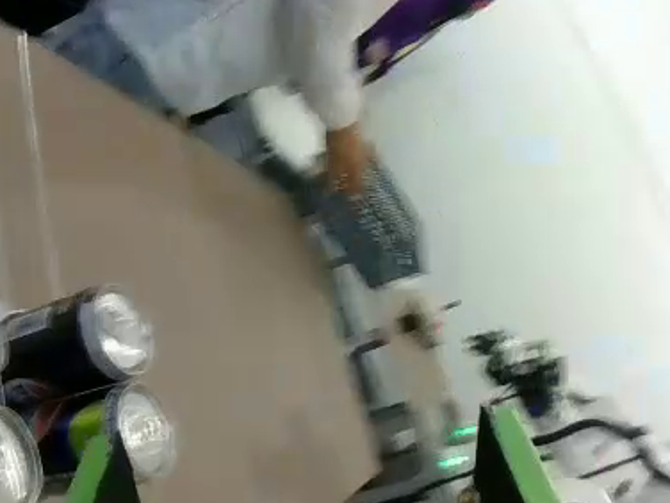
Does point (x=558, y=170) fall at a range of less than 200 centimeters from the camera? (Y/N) N
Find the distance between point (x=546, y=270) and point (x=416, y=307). 152 centimeters
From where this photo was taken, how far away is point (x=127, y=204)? 69 centimeters
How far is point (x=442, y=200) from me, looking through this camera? 460 centimeters
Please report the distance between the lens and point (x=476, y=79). 462 centimeters
